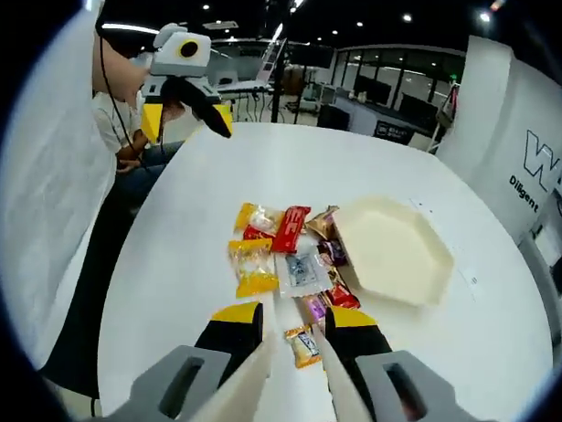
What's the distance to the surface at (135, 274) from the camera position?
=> 190 mm
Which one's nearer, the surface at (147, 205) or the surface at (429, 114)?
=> the surface at (147, 205)
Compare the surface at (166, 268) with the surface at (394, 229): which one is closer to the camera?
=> the surface at (166, 268)
